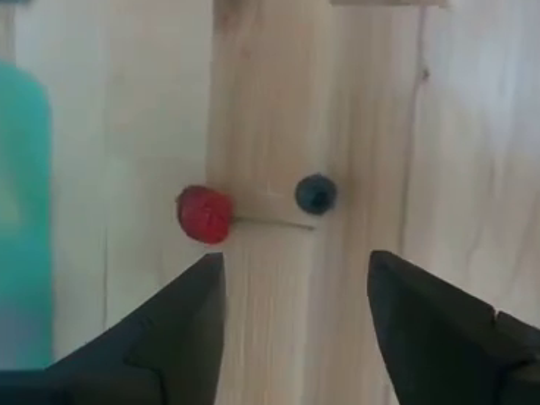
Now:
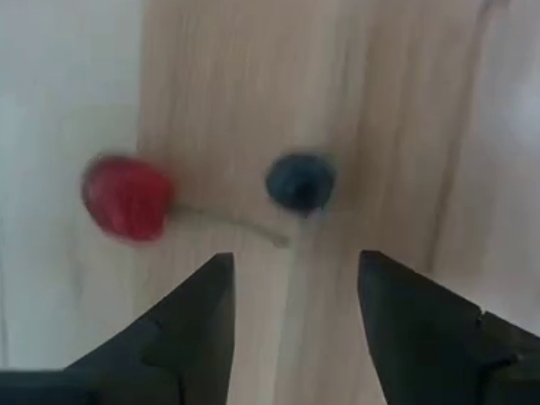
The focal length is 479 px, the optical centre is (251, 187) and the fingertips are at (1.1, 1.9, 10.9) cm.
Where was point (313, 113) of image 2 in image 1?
[319, 151]
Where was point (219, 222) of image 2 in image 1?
[262, 225]
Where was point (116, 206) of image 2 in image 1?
[199, 220]
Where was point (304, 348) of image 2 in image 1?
[325, 309]
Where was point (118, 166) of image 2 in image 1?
[197, 193]
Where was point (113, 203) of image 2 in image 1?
[197, 218]
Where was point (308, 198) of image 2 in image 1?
[322, 204]
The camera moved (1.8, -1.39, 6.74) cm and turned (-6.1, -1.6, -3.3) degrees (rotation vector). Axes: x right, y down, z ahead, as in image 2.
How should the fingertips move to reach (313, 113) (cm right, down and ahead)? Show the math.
In image 1: (319, 151)
Lens distortion: small
With the camera's turn undone = (319, 151) rotated by (6.1, 1.6, 3.3) degrees = (337, 103)
Disparity in x = 337 - 313 = 24 px
Pixels from centre = 337 - 251 = 86 px
Depth = (focal length * move right - pixels from centre * move ahead) / disparity = (479 * 1.8 - 86 * 6.74) / 24 = (862.2 - 579.64) / 24 = 282.56 / 24 = 11.8 cm
Right of the camera = (x - centre x) * depth / focal length = (313 - 251) * 11.8 / 479 = 1.5 cm
Down from the camera = (y - centre y) * depth / focal length = (113 - 187) * 11.8 / 479 = -1.8 cm
Offset = (right, down, depth) - fingertips = (1.5, -1.8, 11.8) - (1.1, 1.9, 10.9) = (0.4, -3.7, 0.9) cm
Is that point where the fingertips would close? no
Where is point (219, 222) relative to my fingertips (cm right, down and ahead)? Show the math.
In image 1: (262, 225)
Lens distortion: small
With the camera's turn undone = (262, 225) rotated by (6.1, 1.6, 3.3) degrees = (275, 175)
Disparity in x = 275 - 219 = 56 px
Pixels from centre = 275 - 251 = 24 px
Depth = (focal length * move right - pixels from centre * move ahead) / disparity = (479 * 1.8 - 24 * 6.74) / 56 = (862.2 - 161.76) / 56 = 700.44 / 56 = 12.5 cm
Right of the camera = (x - centre x) * depth / focal length = (219 - 251) * 12.5 / 479 = -0.8 cm
Down from the camera = (y - centre y) * depth / focal length = (222 - 187) * 12.5 / 479 = 0.9 cm
Offset = (right, down, depth) - fingertips = (-0.8, 0.9, 12.5) - (1.1, 1.9, 10.9) = (-1.9, -1.0, 1.6) cm
Is that point where the fingertips would close? no
